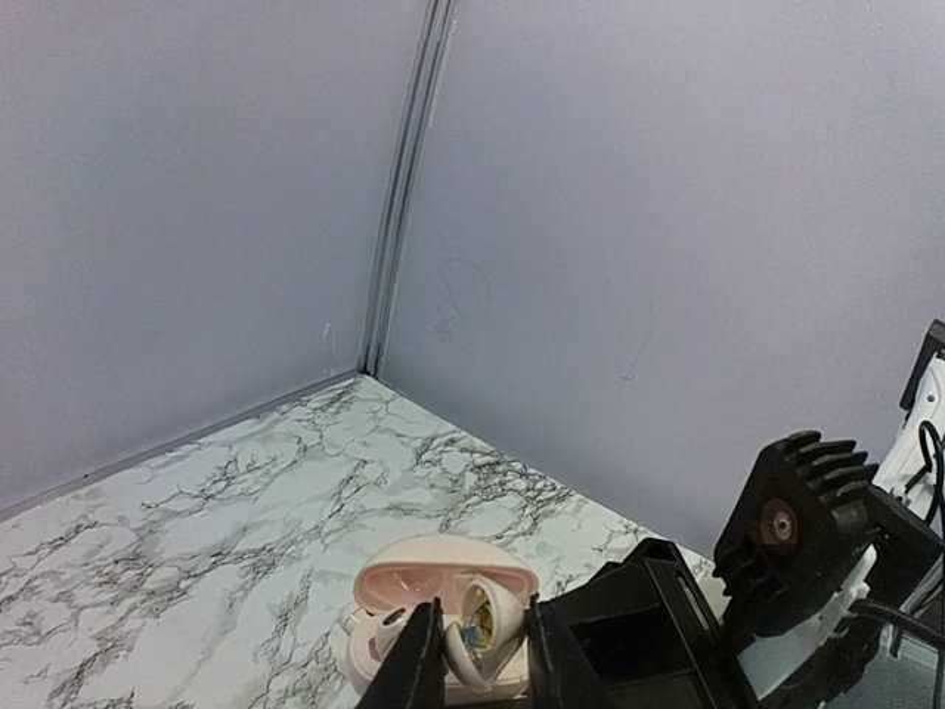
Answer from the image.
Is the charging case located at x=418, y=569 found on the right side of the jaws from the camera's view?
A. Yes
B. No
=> B
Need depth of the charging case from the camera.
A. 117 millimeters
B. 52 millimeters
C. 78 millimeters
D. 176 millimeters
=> A
